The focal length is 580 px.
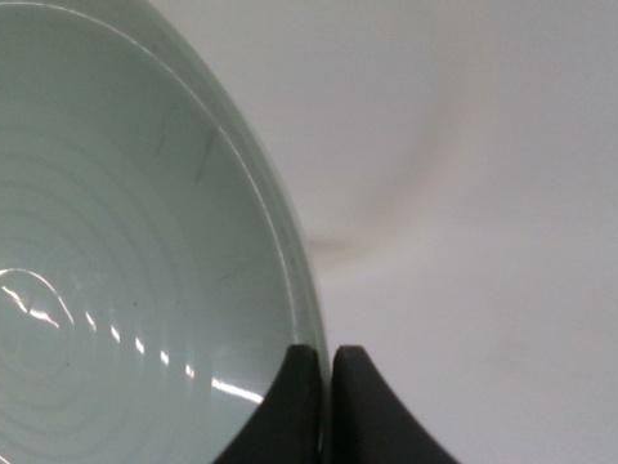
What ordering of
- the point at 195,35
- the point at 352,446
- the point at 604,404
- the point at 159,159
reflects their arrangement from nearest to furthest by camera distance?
the point at 352,446, the point at 159,159, the point at 604,404, the point at 195,35

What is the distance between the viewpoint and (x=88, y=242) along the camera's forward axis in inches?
5.57

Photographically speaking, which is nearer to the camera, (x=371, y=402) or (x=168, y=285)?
(x=371, y=402)

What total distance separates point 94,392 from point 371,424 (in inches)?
3.36

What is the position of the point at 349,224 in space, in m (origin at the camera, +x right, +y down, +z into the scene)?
(0.020, -0.004, 0.294)

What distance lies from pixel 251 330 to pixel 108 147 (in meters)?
0.056

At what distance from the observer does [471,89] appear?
28.6cm

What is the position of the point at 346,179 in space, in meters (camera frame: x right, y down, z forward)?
(0.019, -0.026, 0.295)

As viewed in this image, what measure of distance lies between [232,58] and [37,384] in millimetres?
208

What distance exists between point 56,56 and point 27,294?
0.059 metres

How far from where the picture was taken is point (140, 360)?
14.1 cm

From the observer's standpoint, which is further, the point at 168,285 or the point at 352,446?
the point at 168,285

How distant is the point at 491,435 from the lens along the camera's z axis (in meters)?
0.282

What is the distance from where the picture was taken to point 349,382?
0.098 meters

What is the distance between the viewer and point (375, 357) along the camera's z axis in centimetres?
29.1

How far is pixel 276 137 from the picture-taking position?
30.1 centimetres

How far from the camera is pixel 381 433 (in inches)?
3.24

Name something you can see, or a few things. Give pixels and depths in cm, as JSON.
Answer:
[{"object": "green bowl", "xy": [76, 284], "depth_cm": 14.2}]
